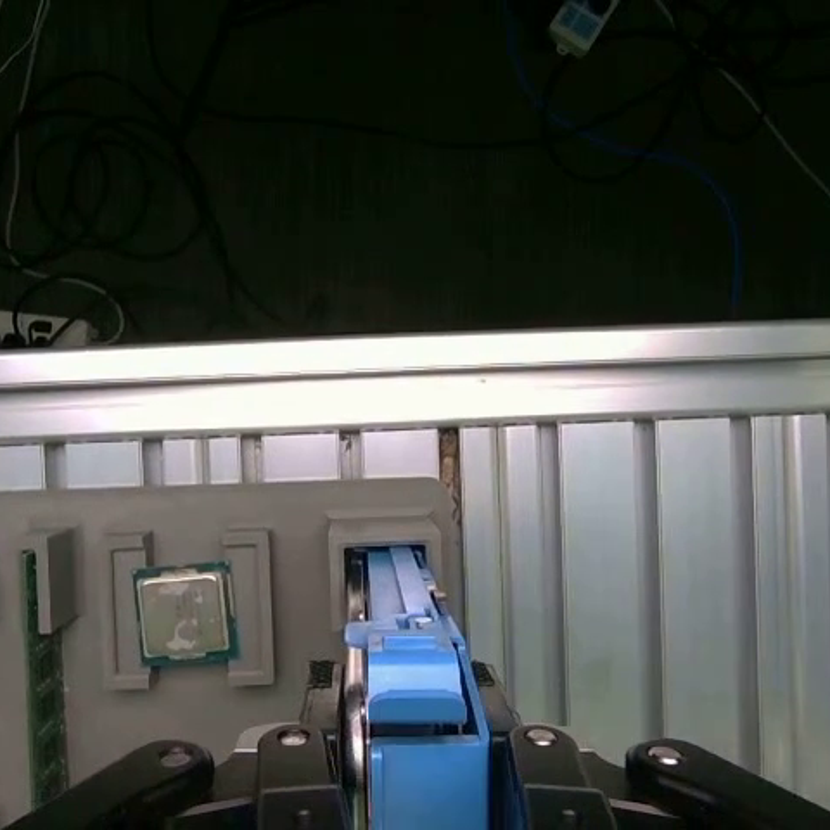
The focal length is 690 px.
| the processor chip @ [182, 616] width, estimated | 37 mm. |
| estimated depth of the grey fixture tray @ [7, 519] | 267 mm. |
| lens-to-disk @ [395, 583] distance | 197 mm. |
